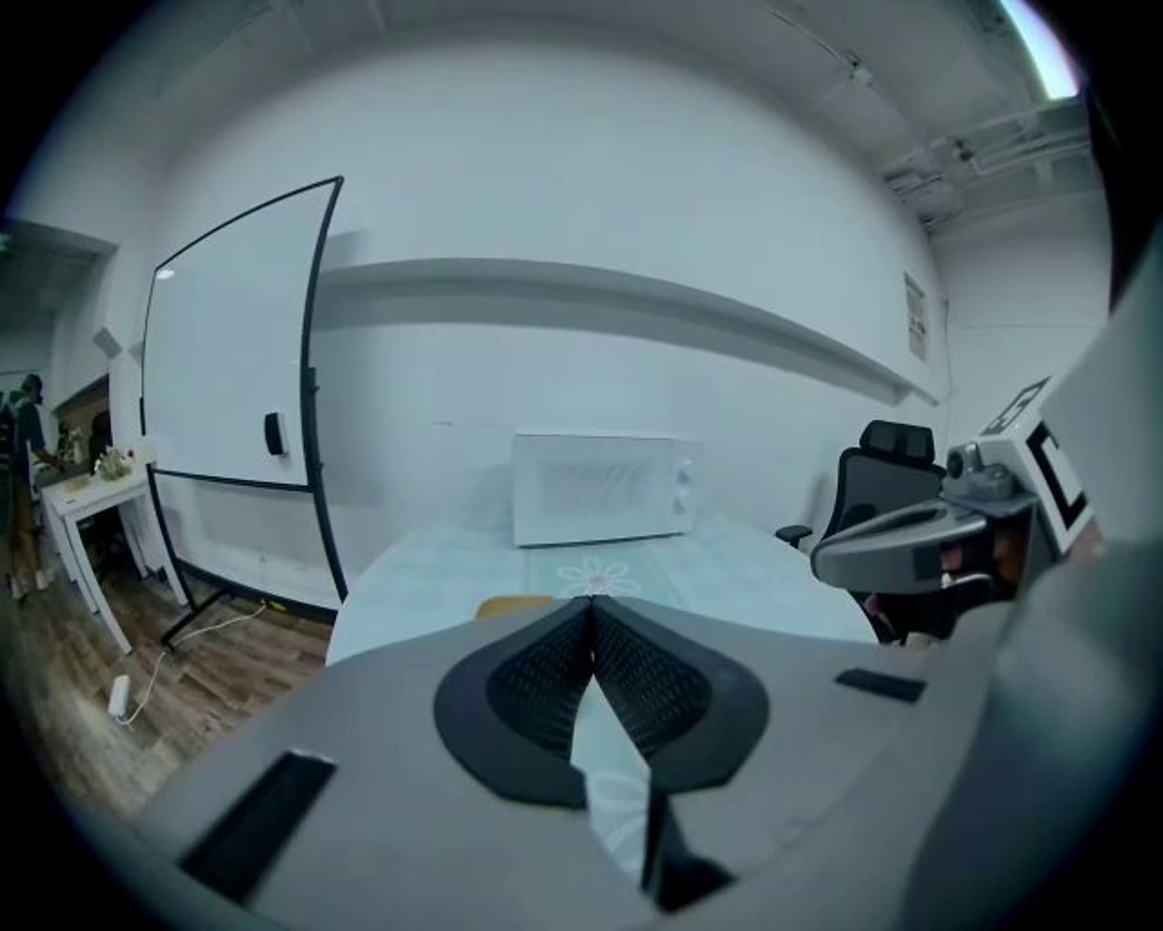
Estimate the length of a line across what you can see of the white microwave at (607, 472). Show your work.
Real span ≈ 24.4 cm
Opposite edges: (607, 433), (607, 539)
Span in pixels = 539 - 433 = 106 px
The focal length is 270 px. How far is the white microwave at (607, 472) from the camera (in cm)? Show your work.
Distance from the camera = focal length · real span / span in pixels = 270 · 24.4 / 106 = 62.2 cm
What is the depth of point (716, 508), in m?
1.118
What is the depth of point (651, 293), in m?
0.855
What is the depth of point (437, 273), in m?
0.721
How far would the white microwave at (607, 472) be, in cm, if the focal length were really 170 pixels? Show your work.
Distance from the camera = focal length · real span / span in pixels = 170 · 24.4 / 106 = 39.1 cm
